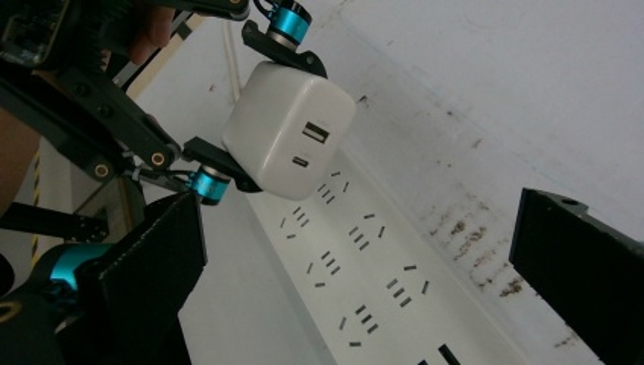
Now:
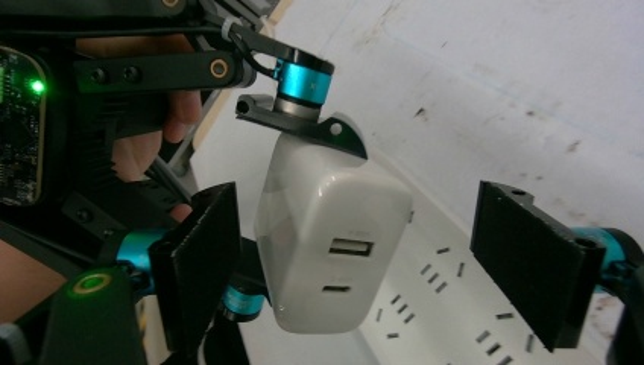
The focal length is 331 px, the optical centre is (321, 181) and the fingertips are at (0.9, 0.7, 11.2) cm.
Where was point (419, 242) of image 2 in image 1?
[350, 209]
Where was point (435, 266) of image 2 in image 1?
[361, 229]
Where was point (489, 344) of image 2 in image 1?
[396, 289]
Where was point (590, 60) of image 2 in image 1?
[496, 78]
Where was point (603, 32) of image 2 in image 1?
[508, 58]
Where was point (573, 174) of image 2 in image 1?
[473, 165]
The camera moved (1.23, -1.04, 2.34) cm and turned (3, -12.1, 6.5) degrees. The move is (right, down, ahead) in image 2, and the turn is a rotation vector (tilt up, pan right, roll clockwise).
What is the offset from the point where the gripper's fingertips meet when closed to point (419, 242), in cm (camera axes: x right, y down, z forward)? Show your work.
Same point in image 1: (350, 209)
Lens distortion: small
With the camera's turn undone = (350, 209) rotated by (-3, 12.1, -6.5) degrees = (427, 220)
Shift in y = 220 - 242 = -22 px
Pixels from centre = 220 - 181 = 39 px
Depth = (focal length * move down - pixels from centre * move ahead) / shift = (331 * (-1.04) - 39 * 2.34) / (-22) = (-344.24 - 91.26) / (-22) = -435.5 / (-22) = 19.8 cm
Right of the camera = (x - centre x) * depth / focal length = (419 - 321) * 19.8 / 331 = 5.9 cm
Down from the camera = (y - centre y) * depth / focal length = (242 - 181) * 19.8 / 331 = 3.6 cm
Offset = (right, down, depth) - fingertips = (5.9, 3.6, 19.8) - (0.9, 0.7, 11.2) = (5.0, 2.9, 8.6) cm
Between the fingers? no
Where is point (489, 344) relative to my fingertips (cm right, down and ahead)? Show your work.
Same point in image 1: (396, 289)
Lens distortion: small
With the camera's turn undone = (396, 289) rotated by (-3, 12.1, -6.5) degrees = (491, 304)
Shift in y = 304 - 344 = -40 px
Pixels from centre = 304 - 181 = 123 px
Depth = (focal length * move down - pixels from centre * move ahead) / shift = (331 * (-1.04) - 123 * 2.34) / (-40) = (-344.24 - 287.82) / (-40) = -632.06 / (-40) = 15.8 cm
Right of the camera = (x - centre x) * depth / focal length = (489 - 321) * 15.8 / 331 = 8.0 cm
Down from the camera = (y - centre y) * depth / focal length = (344 - 181) * 15.8 / 331 = 7.8 cm
Offset = (right, down, depth) - fingertips = (8.0, 7.8, 15.8) - (0.9, 0.7, 11.2) = (7.1, 7.1, 4.6) cm
Between the fingers? no
